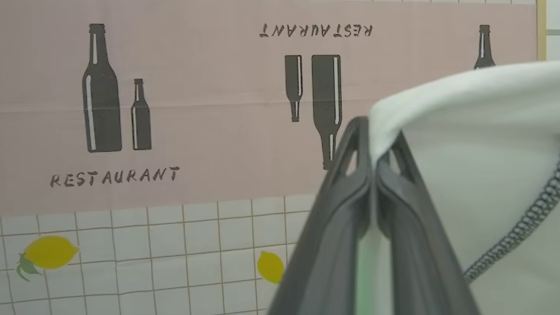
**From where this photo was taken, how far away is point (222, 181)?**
The depth is 0.619 m.

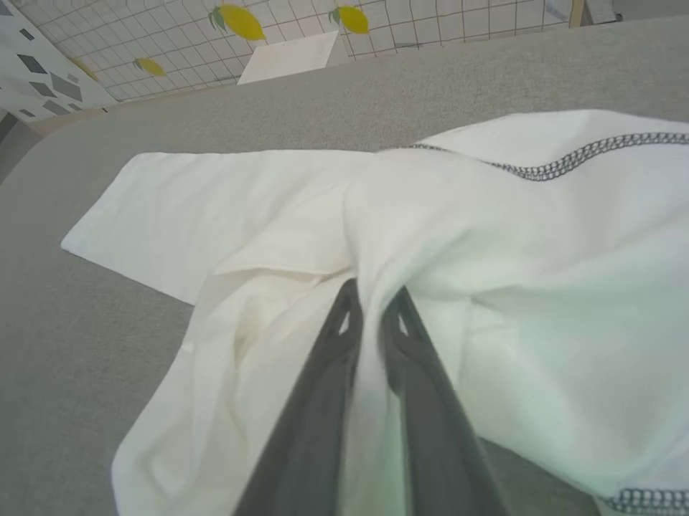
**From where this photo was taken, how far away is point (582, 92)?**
The depth is 0.202 m.

